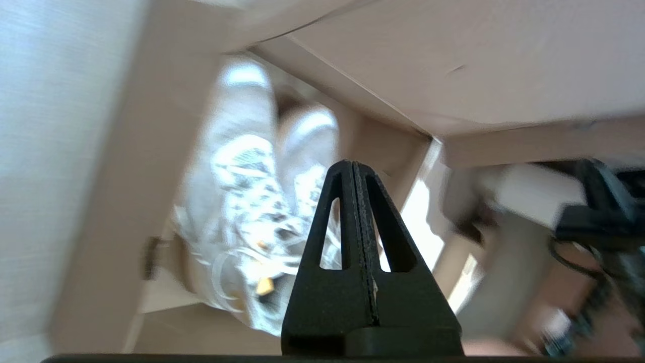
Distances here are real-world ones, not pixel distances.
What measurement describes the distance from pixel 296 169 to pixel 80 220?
198 mm

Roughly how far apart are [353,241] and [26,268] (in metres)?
0.301

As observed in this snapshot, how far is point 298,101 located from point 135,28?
173mm

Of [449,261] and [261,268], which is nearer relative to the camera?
[261,268]

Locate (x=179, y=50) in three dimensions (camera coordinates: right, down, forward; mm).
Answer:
(-95, -89, 216)

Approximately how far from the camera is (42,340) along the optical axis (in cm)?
28.8

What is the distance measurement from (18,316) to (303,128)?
29.4cm

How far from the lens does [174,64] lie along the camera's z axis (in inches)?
8.57

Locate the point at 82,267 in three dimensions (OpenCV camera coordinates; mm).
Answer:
(-198, 68, 266)

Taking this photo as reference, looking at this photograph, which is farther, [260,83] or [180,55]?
[260,83]

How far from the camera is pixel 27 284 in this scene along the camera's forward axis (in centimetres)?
26.3

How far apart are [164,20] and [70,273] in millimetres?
224

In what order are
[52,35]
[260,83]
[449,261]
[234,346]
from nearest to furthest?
[52,35], [260,83], [234,346], [449,261]

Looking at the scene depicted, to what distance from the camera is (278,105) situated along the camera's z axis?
0.359 m

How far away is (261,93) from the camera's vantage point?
0.284 metres

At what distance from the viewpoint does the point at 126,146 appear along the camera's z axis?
9.50 inches

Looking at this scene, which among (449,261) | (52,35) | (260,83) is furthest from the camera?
(449,261)

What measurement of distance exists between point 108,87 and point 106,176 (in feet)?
0.226

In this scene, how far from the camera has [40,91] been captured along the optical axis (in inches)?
8.62

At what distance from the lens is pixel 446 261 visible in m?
1.005

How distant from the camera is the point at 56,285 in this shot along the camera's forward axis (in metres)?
0.278

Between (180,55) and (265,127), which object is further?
(265,127)

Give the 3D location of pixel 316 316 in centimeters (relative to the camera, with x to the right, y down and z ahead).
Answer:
(-0.1, 2.9, 7.2)
